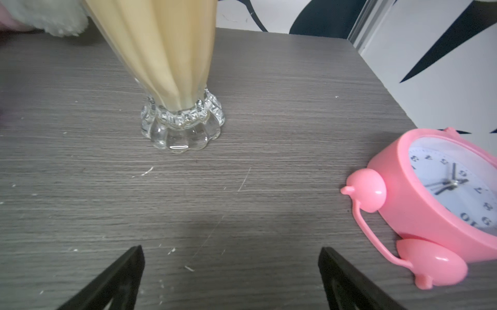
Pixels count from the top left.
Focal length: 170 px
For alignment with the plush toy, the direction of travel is left.
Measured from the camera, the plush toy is 0.210 meters away.
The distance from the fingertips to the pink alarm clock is 0.175 meters.
